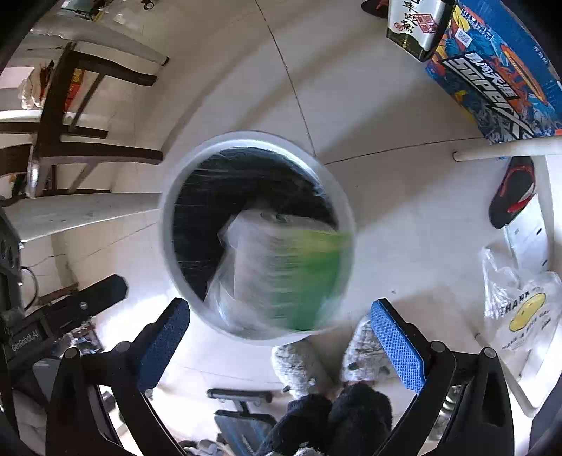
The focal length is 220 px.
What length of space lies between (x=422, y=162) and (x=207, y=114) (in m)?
0.563

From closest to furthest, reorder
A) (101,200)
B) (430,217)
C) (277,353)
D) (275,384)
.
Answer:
(101,200) < (430,217) < (277,353) < (275,384)

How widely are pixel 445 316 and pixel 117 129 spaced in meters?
1.354

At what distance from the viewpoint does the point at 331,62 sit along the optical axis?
384mm

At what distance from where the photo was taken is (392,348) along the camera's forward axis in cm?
8.2

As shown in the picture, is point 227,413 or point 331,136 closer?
point 331,136

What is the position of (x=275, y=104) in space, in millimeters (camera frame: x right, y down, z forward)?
(-7, -325, 451)

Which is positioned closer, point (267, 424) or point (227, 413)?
point (267, 424)

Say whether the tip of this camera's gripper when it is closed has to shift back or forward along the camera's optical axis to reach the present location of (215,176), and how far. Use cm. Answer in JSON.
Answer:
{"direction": "forward", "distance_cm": 15.5}

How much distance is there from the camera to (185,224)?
0.970 ft

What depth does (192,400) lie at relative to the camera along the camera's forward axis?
2.689 ft

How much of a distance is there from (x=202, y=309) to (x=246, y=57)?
633mm

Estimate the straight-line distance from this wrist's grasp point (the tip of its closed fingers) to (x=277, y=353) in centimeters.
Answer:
47.0

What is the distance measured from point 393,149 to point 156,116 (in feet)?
2.426

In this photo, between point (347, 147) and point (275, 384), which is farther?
point (275, 384)

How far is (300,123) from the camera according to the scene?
0.443 metres

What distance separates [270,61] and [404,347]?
24.79 inches

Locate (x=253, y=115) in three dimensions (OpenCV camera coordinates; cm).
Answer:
(-6.3, -30.7, 47.4)

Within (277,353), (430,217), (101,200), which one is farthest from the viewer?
(277,353)

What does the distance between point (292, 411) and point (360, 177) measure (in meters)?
0.577

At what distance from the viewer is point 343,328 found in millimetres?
493

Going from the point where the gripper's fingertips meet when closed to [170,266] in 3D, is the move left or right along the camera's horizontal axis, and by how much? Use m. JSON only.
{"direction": "left", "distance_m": 0.155}

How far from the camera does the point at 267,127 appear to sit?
1.538 feet

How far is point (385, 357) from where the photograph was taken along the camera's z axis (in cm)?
39.7

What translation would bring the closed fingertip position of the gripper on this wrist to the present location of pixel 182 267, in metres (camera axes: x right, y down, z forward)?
(-0.141, 0.005, 0.163)

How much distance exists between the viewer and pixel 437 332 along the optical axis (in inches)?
16.13

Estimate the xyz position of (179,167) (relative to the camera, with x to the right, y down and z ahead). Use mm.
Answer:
(-123, -88, 238)
